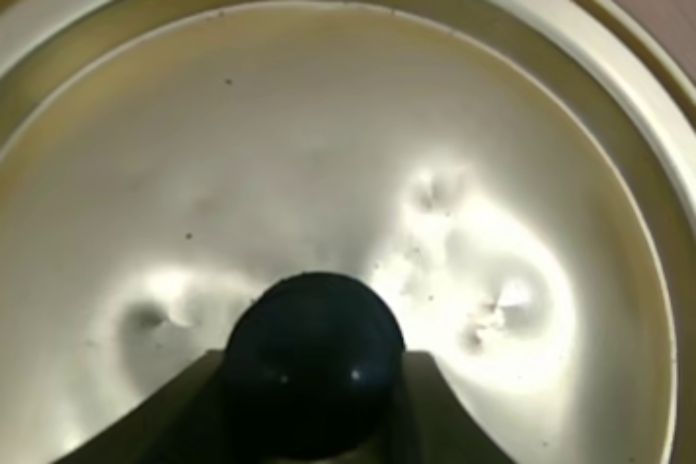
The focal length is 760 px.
Is the horizontal gap from the shiny gold-coloured metal pot seen at (x=229, y=94) to the right edge bigger than half the image width?
[A] no
[B] yes
Answer: B
Would shoving the shiny gold-coloured metal pot seen at (x=229, y=94) rightward bring it closer to the middle of the picture?
[A] no
[B] yes
Answer: B
